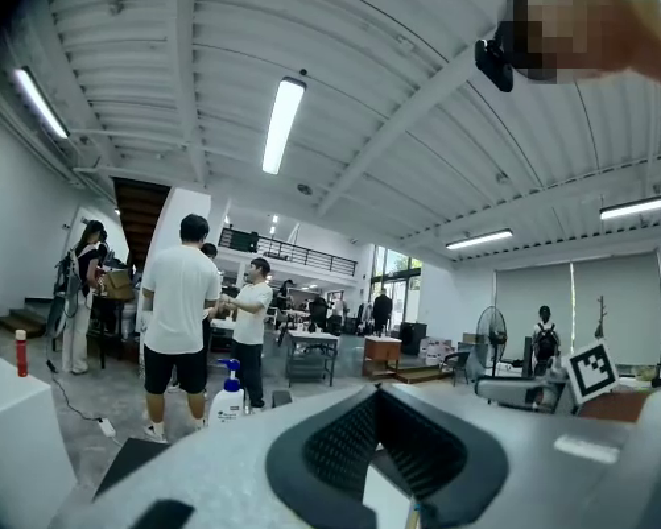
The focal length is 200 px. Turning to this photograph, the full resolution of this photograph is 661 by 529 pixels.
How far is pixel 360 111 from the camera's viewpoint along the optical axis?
1611mm

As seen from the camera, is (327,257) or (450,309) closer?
(450,309)

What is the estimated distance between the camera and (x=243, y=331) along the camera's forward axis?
186.4 cm

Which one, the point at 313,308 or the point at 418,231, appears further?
the point at 313,308

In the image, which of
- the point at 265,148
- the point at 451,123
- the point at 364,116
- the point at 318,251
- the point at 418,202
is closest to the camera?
the point at 451,123

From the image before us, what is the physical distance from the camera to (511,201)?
1.958 meters

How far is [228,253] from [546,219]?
9.068 metres

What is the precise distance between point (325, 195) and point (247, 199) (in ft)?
4.077

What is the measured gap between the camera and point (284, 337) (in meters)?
4.309

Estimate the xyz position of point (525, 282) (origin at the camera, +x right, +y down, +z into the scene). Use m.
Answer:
(4.105, 0.276, 2.979)

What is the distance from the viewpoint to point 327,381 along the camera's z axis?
2856 mm

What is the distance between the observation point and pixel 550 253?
243.8 cm

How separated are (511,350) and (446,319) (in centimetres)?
169.3

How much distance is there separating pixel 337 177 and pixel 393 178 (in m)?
0.756

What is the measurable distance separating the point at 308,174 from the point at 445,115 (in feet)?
6.100

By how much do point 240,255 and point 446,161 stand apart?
7509mm

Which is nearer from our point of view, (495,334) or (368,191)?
(495,334)

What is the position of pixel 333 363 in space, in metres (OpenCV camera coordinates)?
(0.002, 1.488, 2.792)

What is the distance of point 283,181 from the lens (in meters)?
2.983

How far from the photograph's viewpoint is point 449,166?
1.905 metres

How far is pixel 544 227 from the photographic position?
2162 millimetres

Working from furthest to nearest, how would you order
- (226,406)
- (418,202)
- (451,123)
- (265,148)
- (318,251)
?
(318,251) → (418,202) → (265,148) → (451,123) → (226,406)

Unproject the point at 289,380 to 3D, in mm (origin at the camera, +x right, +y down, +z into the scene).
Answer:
(-646, 1649, 2612)
